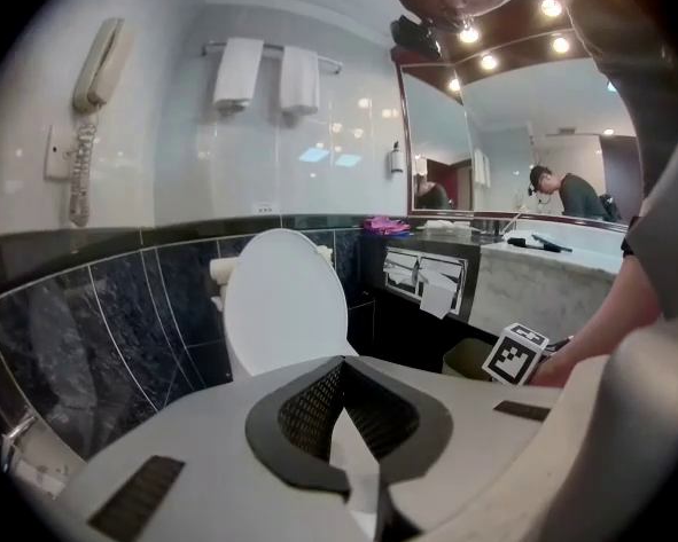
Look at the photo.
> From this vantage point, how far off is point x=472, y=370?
66 centimeters
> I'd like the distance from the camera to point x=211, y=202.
50 centimeters
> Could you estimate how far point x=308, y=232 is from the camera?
69 centimeters
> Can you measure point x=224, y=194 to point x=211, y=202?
5 centimeters
